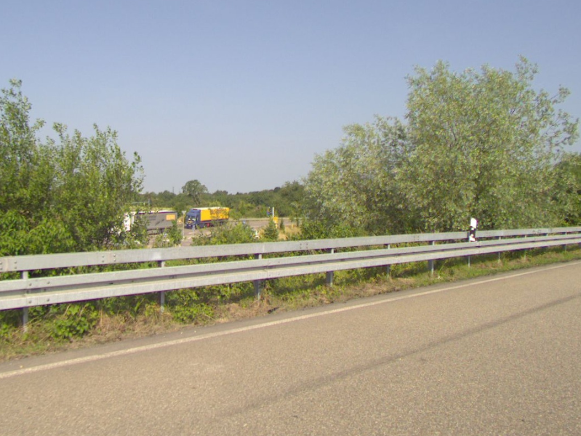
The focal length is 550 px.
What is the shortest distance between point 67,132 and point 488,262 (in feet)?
37.7

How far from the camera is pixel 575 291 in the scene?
11320 millimetres

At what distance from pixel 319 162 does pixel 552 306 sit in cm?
1710

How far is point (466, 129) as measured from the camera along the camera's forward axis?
1999 cm

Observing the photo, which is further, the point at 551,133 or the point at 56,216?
the point at 551,133

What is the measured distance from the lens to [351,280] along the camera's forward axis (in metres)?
11.3

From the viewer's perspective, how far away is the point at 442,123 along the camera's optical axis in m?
20.9

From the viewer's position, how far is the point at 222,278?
26.2 feet

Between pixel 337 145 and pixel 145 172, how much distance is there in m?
13.6

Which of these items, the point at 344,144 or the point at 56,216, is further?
the point at 344,144

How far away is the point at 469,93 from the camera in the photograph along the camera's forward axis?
69.6 ft

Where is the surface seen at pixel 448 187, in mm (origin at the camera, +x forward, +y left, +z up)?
(22095, -5800, 1110)

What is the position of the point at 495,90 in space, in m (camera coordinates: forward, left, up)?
(22.95, -7.77, 4.79)

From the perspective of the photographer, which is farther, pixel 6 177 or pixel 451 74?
pixel 451 74

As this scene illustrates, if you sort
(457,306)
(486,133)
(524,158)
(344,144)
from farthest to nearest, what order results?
1. (344,144)
2. (524,158)
3. (486,133)
4. (457,306)

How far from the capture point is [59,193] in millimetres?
10035

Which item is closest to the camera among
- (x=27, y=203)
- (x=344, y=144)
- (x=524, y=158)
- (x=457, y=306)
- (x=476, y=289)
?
(x=457, y=306)

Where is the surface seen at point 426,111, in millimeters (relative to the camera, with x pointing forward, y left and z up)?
(21012, -4791, 3736)

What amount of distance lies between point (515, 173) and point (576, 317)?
43.6ft

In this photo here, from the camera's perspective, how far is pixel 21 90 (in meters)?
10.0

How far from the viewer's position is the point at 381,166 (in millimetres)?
22005

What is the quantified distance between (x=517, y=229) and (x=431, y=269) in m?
4.98

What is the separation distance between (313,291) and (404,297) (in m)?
1.54
